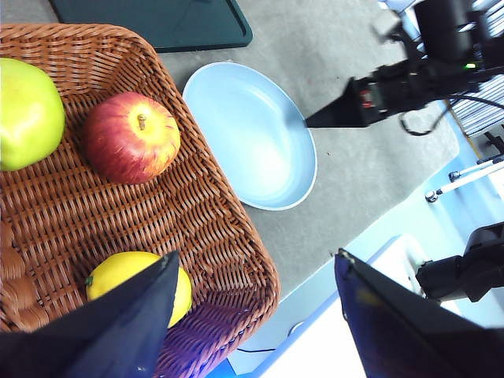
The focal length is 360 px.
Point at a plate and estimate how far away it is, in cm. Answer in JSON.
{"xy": [260, 139], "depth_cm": 47.3}
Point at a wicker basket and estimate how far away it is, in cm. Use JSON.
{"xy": [67, 218], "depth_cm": 28.9}
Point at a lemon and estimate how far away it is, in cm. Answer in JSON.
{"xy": [121, 265], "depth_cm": 26.0}
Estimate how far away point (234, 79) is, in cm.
46.6
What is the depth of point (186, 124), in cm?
33.0
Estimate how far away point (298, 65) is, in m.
0.59
